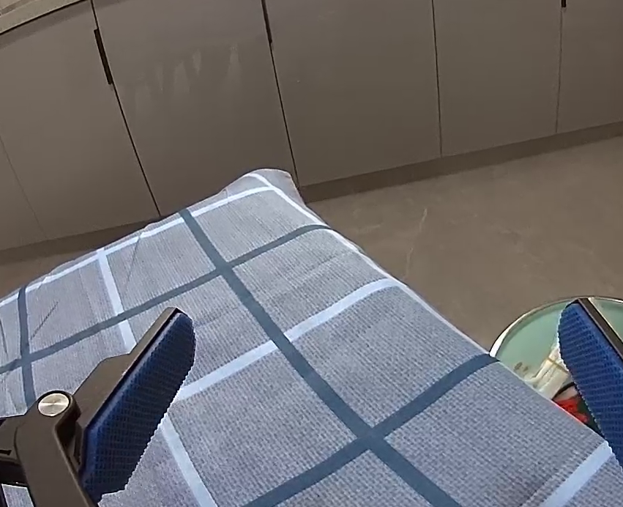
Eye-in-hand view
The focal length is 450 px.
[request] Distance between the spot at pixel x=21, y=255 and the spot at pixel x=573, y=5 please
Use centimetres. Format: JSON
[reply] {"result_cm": 192.3}
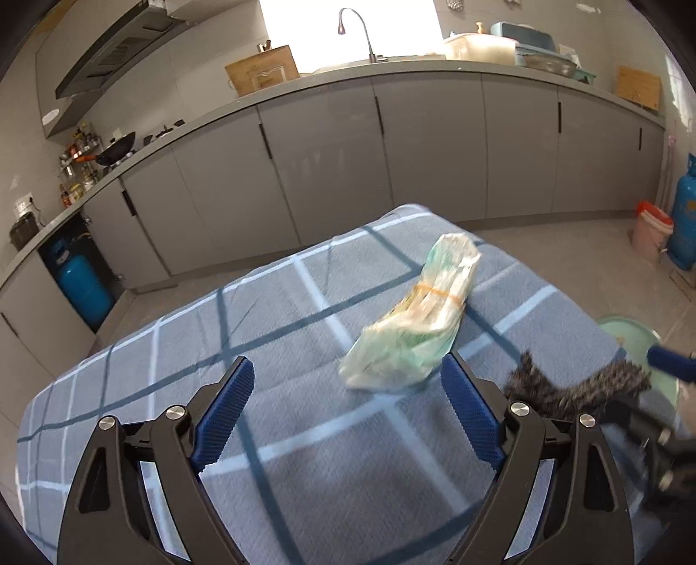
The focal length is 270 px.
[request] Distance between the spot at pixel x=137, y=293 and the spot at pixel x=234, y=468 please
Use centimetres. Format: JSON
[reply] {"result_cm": 183.5}
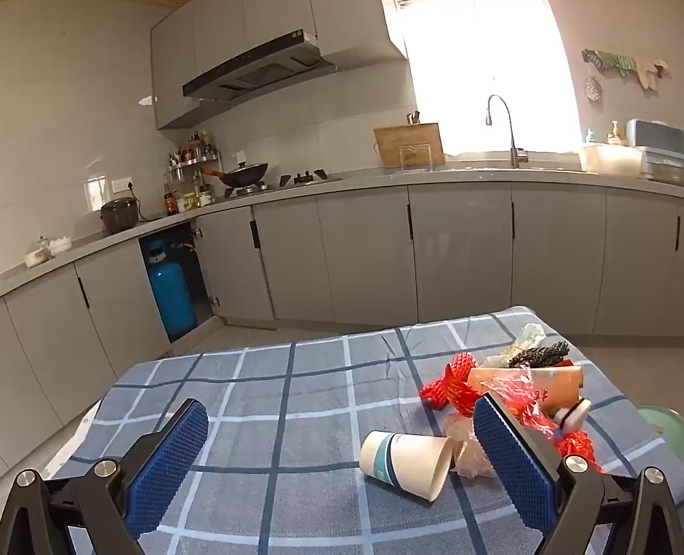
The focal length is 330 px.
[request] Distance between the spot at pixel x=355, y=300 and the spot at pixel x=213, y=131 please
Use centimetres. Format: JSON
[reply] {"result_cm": 176.4}
